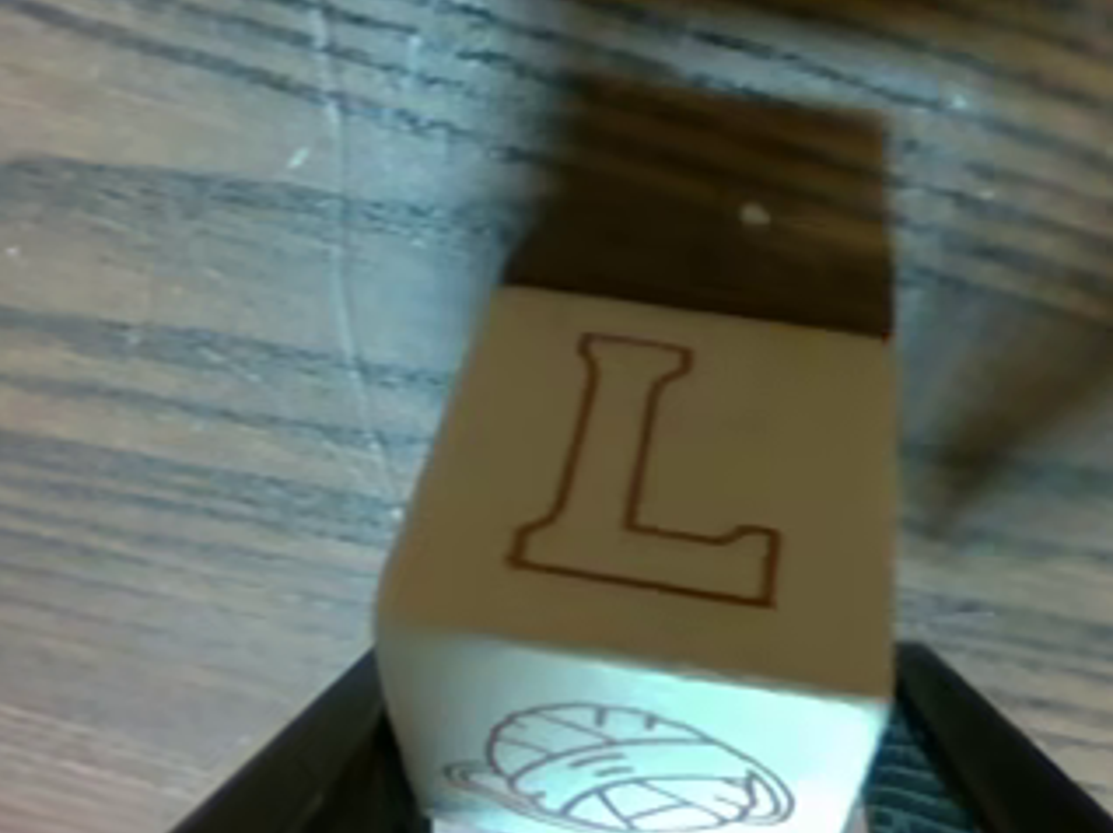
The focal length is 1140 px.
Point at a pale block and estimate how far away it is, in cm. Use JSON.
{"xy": [638, 572], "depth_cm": 7.2}
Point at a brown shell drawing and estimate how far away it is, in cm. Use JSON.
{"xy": [600, 768], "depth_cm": 7.6}
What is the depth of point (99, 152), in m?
0.09
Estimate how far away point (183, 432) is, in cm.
10.8
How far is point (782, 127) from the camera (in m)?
0.07
